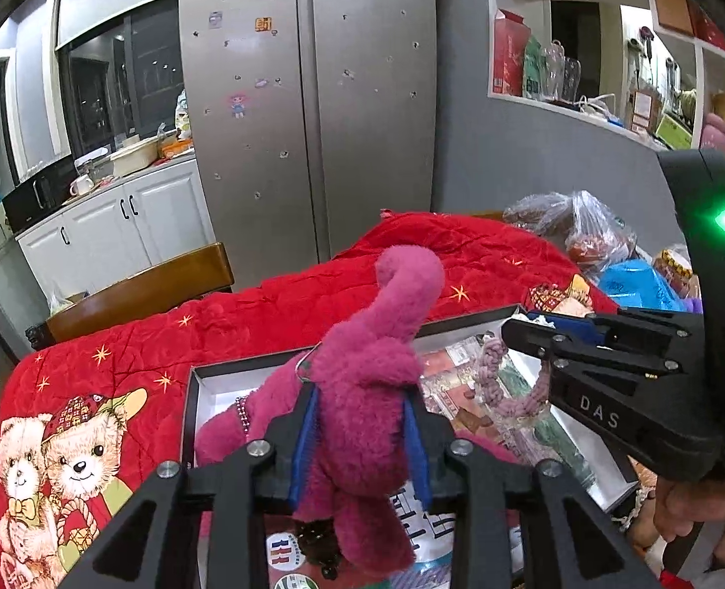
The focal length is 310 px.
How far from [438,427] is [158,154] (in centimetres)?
174.5

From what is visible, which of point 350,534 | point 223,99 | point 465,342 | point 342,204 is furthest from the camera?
point 342,204

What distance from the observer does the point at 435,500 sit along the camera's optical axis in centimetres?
6.0

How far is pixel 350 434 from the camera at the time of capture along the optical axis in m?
0.094

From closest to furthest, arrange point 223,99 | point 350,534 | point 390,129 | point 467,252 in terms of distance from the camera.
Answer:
1. point 350,534
2. point 467,252
3. point 223,99
4. point 390,129

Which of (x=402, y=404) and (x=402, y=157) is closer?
(x=402, y=404)

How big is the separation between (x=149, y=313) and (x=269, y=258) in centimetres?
76.8

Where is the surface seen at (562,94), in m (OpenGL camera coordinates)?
(0.595, 0.607, -0.615)

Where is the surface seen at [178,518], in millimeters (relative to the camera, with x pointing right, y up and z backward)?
(-44, -52, -48)

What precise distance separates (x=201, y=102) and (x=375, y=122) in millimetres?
595

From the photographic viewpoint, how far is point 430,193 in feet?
3.964

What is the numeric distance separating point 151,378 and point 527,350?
1.075 ft

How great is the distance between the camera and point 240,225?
1036 millimetres

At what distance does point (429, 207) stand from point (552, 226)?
2.607ft

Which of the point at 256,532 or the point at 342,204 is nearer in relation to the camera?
the point at 256,532

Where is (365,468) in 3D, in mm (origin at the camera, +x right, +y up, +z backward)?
(1, -58, -91)

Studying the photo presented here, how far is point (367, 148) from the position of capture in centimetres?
101.3

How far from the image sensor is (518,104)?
69.5 centimetres

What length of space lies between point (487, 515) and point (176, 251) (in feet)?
5.456

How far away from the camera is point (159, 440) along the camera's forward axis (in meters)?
0.197

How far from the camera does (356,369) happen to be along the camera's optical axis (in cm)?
10.1

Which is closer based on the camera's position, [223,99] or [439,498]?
[439,498]

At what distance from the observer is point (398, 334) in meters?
0.114
